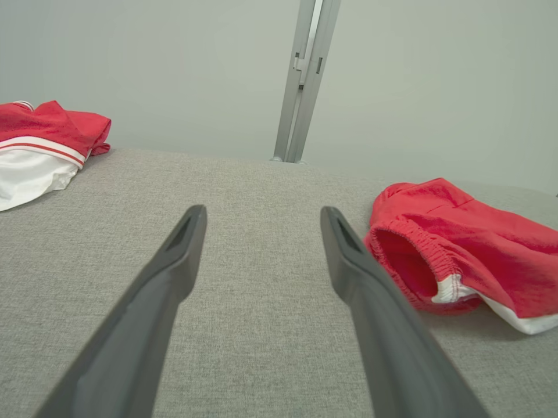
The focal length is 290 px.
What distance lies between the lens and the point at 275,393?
6.95 inches

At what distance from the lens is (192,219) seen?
94 millimetres

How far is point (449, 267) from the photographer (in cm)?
19.8

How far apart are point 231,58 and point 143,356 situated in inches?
26.93

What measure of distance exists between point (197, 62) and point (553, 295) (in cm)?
68.4

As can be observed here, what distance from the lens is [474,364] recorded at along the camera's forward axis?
0.219 metres

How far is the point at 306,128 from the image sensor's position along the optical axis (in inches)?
29.08

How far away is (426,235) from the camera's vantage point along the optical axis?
0.689 feet

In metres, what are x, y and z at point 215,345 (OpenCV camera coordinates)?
(-0.042, 0.092, 0.190)

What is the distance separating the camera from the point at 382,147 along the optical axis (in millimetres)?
797

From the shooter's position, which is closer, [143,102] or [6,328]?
[6,328]

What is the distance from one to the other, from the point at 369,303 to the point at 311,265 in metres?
0.194

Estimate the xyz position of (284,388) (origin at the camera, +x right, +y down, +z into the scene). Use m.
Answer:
(0.003, 0.112, 0.180)

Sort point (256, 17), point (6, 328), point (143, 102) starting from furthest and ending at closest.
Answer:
point (143, 102)
point (256, 17)
point (6, 328)

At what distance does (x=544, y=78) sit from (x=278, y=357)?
3.258 ft

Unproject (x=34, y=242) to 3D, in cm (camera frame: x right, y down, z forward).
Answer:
(-21.2, 2.9, 22.5)

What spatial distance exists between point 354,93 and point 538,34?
0.461 metres

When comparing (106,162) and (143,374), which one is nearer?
(143,374)

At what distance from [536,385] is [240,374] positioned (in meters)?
0.218

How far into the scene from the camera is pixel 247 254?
0.852 feet

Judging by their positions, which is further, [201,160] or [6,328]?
[201,160]

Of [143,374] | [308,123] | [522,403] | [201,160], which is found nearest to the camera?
[143,374]

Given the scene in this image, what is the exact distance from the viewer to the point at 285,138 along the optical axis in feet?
2.474
